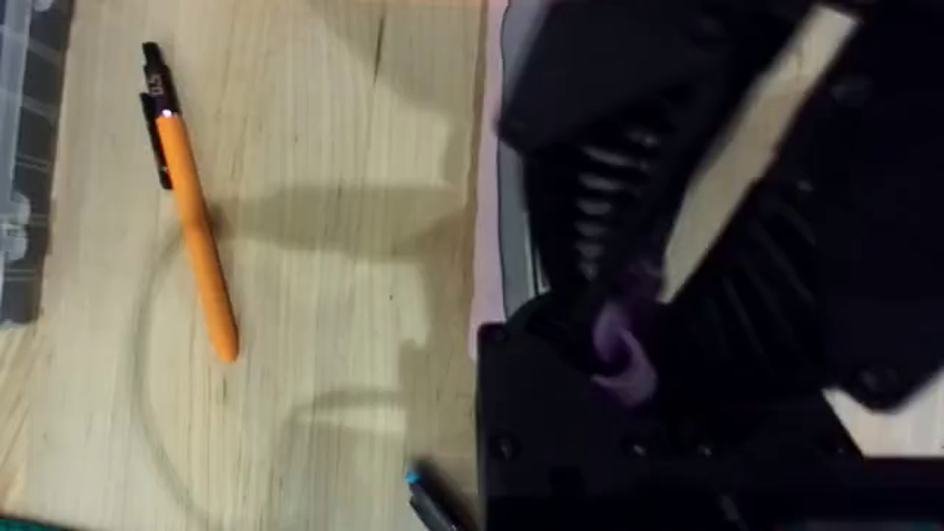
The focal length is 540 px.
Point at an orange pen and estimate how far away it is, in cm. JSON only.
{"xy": [192, 221], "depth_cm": 24.0}
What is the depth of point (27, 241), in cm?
22.5
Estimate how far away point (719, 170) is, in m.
0.271
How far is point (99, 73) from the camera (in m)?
0.243
